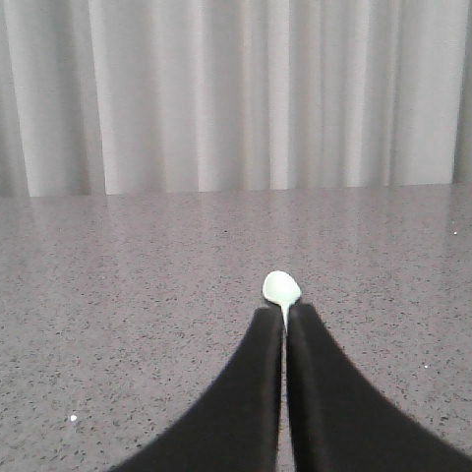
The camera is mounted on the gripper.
Is the separation between the mint-green spoon located at (x=282, y=288) and the tool tip below 4.9 inches? Reply YES or NO. NO
